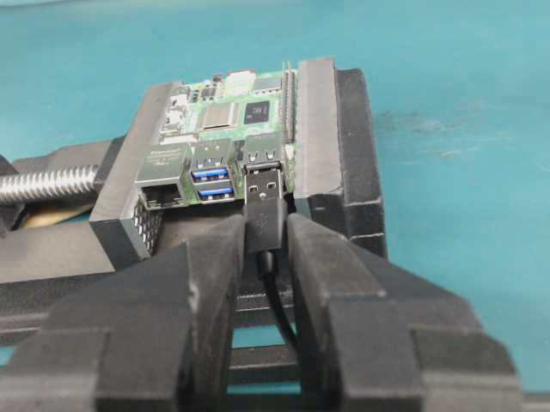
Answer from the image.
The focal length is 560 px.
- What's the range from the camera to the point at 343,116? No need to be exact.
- 23 cm
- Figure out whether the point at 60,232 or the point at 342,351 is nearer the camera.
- the point at 342,351
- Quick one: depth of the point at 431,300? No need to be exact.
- 8 cm
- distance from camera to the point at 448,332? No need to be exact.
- 8 cm
